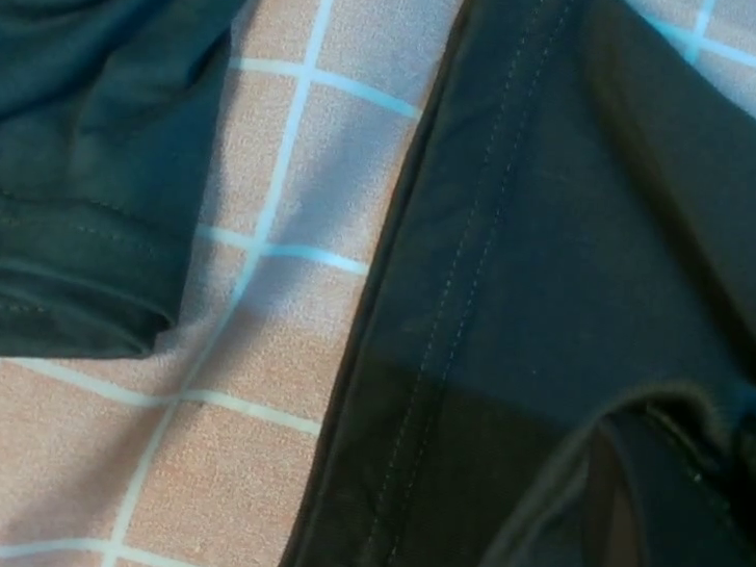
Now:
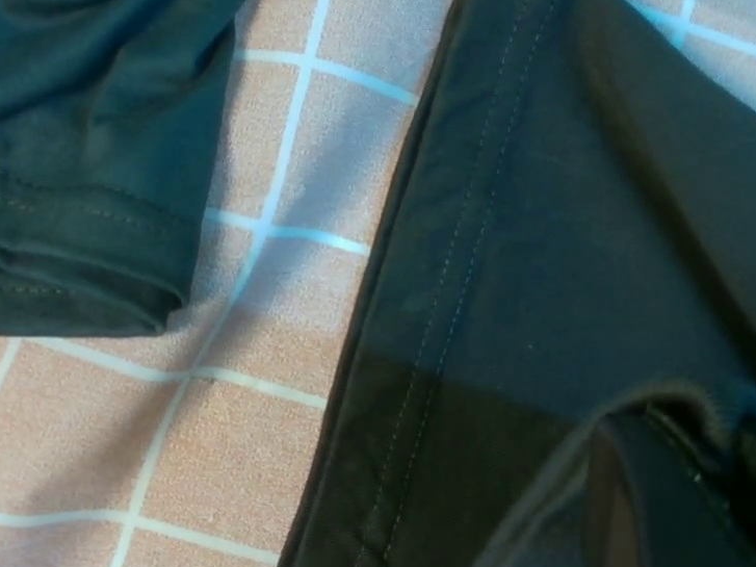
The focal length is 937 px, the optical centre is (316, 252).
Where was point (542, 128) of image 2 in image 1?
[549, 145]
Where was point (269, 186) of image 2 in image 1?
[264, 202]
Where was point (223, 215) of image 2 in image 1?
[215, 232]
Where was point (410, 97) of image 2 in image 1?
[412, 110]
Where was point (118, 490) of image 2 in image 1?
[100, 518]
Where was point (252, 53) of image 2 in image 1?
[248, 62]
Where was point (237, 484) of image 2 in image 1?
[226, 513]
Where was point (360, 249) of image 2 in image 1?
[358, 268]
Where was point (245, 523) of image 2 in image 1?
[234, 554]
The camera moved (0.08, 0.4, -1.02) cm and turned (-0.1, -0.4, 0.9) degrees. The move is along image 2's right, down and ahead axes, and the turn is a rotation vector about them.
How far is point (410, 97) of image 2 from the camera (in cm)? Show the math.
Same point in image 1: (412, 110)
Lens distortion: small
With the camera's turn undone = (412, 110) rotated by (0.1, 0.4, -0.9) degrees = (416, 107)
Parallax in y = 107 - 97 = 10 px
Pixels from centre = 107 - 252 = -145 px
Depth = (focal length * move down - pixels from centre * move ahead) / parallax = (937 * 0.4 - (-145) * (-1.02)) / 10 = (374.8 - 147.9) / 10 = 226.9 / 10 = 22.7 cm
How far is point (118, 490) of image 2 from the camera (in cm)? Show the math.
Same point in image 1: (100, 518)
Lens distortion: small
With the camera's turn undone = (100, 518) rotated by (0.1, 0.4, -0.9) degrees = (111, 519)
Parallax in y = 519 - 490 = 29 px
Pixels from centre = 519 - 252 = 267 px
Depth = (focal length * move down - pixels from centre * move ahead) / parallax = (937 * 0.4 - 267 * (-1.02)) / 29 = (374.8 - (-272.34)) / 29 = 647.14 / 29 = 22.3 cm
